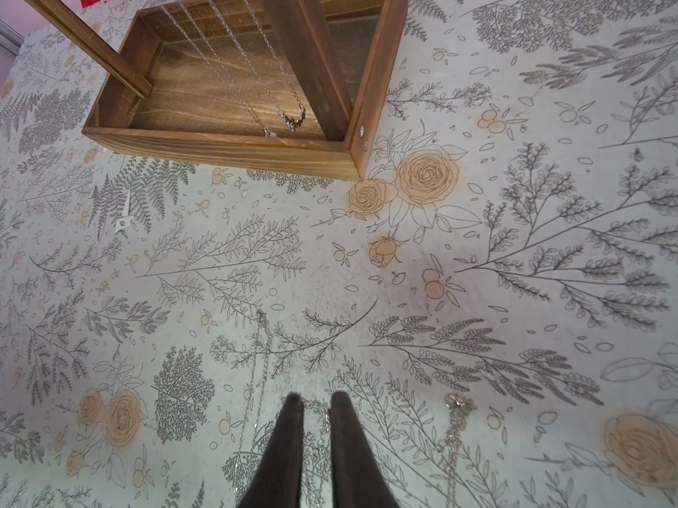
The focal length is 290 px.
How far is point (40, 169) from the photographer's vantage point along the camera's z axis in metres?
0.36

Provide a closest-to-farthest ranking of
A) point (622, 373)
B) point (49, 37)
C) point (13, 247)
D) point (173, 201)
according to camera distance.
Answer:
point (622, 373) → point (173, 201) → point (13, 247) → point (49, 37)

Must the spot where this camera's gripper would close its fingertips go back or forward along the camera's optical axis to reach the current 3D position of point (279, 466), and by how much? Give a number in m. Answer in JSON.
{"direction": "back", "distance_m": 0.031}

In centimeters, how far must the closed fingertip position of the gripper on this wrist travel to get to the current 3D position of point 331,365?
7.6

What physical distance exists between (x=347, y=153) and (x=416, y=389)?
129 millimetres

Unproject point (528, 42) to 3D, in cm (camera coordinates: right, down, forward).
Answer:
(11.7, -12.3, 18.7)

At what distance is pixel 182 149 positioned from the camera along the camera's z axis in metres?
0.23

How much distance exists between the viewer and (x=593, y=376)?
0.13 m

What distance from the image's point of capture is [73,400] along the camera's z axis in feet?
0.75

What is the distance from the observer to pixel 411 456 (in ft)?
0.48

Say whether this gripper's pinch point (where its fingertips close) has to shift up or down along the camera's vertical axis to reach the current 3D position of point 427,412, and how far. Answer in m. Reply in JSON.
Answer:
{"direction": "down", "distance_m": 0.025}

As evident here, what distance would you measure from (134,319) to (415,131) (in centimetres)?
26.6

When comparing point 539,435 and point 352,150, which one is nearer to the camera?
point 539,435

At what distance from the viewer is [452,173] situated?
7.03 inches

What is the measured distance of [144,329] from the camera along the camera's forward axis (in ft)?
0.74

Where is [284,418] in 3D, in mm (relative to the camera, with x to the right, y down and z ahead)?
(-16, 45, 82)

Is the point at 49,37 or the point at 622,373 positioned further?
the point at 49,37

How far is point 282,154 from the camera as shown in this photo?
19.0 cm

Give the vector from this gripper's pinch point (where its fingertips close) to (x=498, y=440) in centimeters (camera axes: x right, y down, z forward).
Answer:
(8.0, 3.0, 4.2)

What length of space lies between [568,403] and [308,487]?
0.13 m

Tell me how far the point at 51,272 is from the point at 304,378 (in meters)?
0.33

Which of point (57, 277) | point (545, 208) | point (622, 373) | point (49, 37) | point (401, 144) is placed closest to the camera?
point (622, 373)

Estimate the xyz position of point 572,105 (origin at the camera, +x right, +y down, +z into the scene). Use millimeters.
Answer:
(128, -77, 168)

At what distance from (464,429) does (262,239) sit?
0.16m

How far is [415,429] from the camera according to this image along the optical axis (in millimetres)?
148

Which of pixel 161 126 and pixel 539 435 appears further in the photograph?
pixel 161 126

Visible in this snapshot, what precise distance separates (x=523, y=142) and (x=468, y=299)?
0.299 feet
